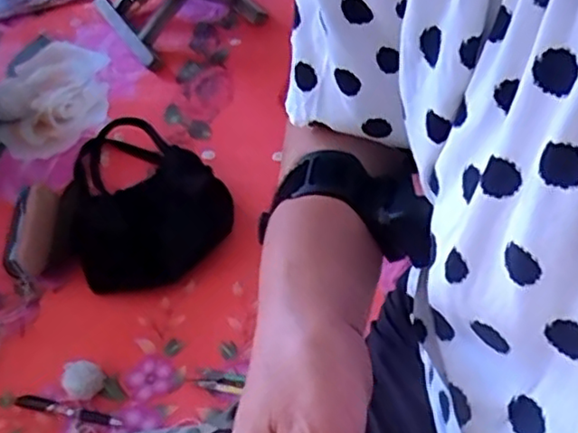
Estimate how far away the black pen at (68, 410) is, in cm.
76.2
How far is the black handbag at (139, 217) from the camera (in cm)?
95.0
